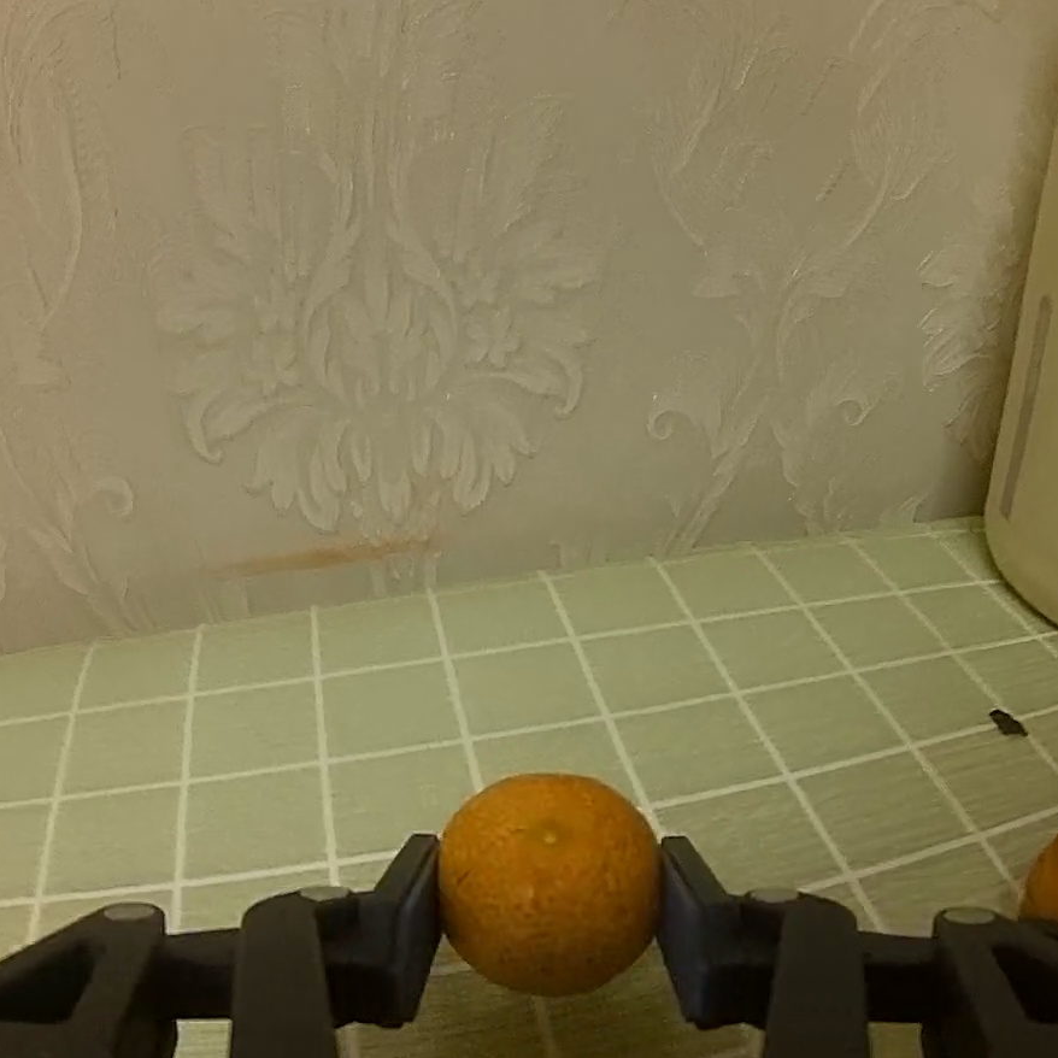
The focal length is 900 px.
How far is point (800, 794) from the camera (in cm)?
21.6
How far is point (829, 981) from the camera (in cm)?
8.2
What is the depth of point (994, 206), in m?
0.284
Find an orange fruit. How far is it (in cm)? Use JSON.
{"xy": [551, 889], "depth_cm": 12.9}
